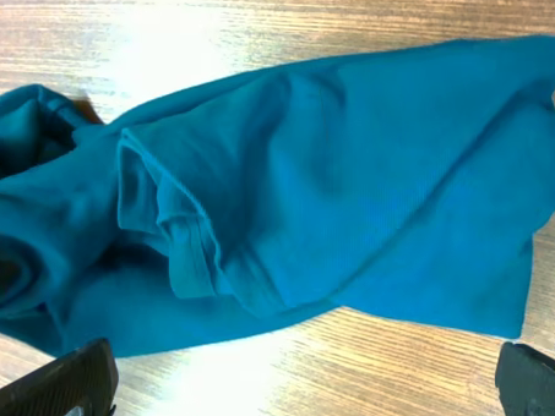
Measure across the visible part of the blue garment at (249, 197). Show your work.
True size ≈ 17.0 cm
Edge pixels: (243, 74), (256, 333)
Size in pixels = sqrt((256 - 243)^2 + (333 - 74)^2) = 259 px
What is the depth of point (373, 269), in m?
0.21
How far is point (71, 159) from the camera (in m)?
0.26
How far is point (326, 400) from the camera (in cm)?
27.0
